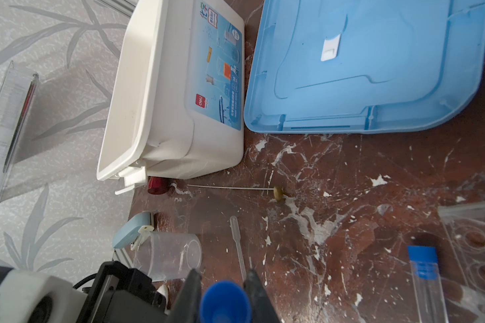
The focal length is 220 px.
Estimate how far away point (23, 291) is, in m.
0.103
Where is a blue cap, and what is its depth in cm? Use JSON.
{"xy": [226, 309], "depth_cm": 7.1}
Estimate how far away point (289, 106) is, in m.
0.299
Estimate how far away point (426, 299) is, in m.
0.165
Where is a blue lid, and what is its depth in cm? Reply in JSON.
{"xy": [374, 29], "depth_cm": 23.1}
